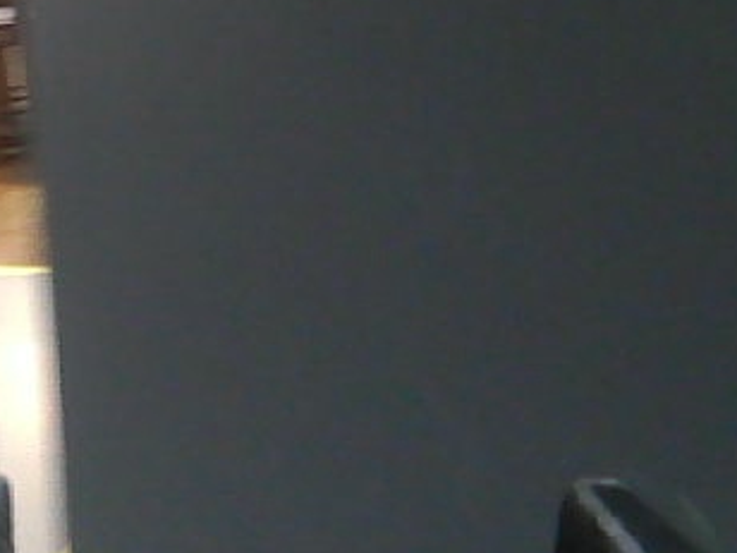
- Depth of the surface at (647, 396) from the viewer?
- Roughly 39.5 centimeters.
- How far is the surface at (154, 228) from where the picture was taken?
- Roughly 40.6 centimeters.
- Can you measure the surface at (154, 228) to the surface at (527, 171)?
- Roughly 12.8 centimeters.
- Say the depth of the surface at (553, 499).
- Roughly 38.6 centimeters.
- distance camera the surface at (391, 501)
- Roughly 39.1 centimeters.
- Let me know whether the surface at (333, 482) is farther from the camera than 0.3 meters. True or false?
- True.
